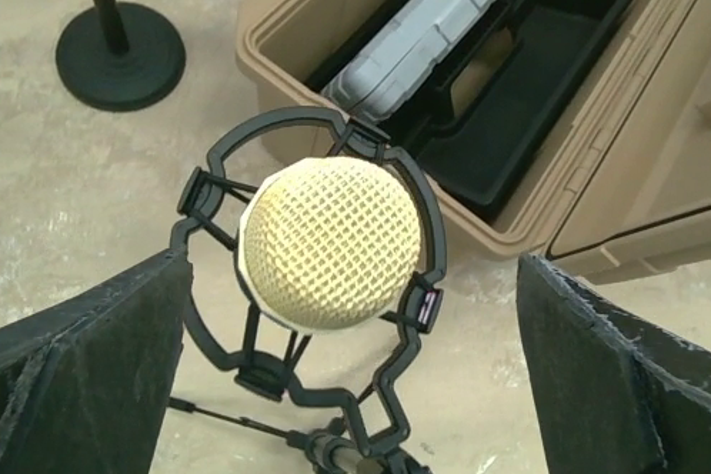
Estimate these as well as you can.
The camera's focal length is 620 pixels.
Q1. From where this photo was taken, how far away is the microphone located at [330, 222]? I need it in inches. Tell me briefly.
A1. The microphone located at [330, 222] sits about 5.8 inches away.

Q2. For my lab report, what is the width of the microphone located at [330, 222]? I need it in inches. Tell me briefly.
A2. Looks like 1.8 inches.

